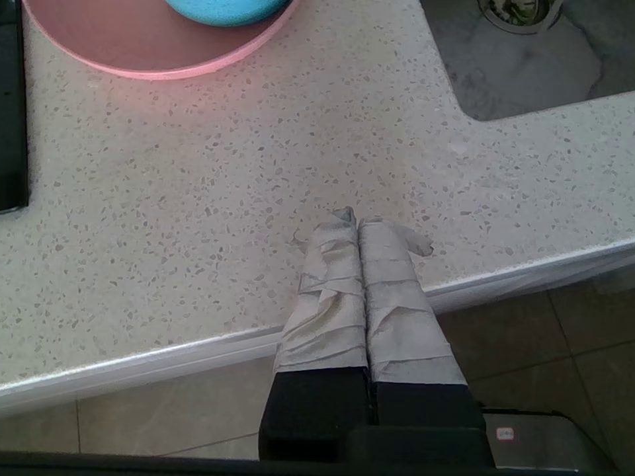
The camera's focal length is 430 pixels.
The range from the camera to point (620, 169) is 0.275 m.
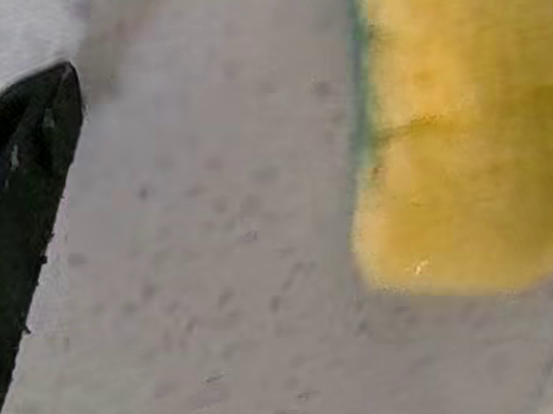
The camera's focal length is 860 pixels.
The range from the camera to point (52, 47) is 0.135 m.
